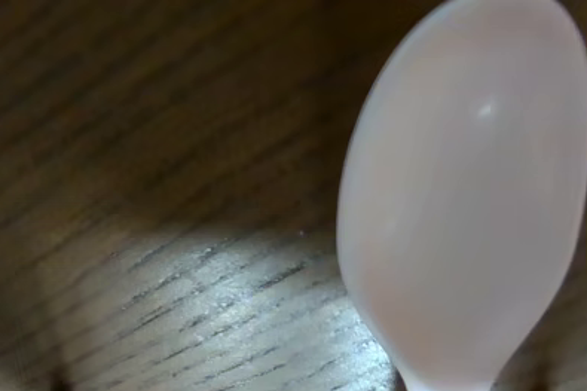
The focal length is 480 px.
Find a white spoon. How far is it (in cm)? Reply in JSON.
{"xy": [464, 191], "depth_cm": 7.1}
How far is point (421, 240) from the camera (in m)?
0.074
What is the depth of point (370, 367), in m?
0.089
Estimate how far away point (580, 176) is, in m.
0.070
